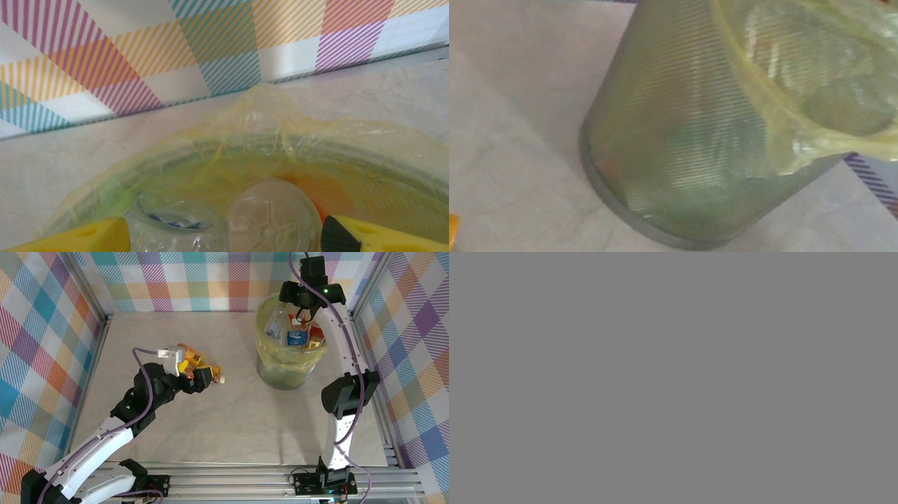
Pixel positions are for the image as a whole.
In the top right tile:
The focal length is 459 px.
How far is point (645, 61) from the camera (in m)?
0.378
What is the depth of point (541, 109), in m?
0.500
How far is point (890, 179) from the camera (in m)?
0.711
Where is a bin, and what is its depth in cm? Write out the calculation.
Location: (711, 152)
Edge pixels: (637, 7), (896, 161)
Span in pixels = √((896 - 637)² + (161 - 7)²) = 301 px
Physical span ≈ 22.5 cm
Depth = focal length · physical span / span in pixels = 459 · 22.5 / 301 = 34.3 cm
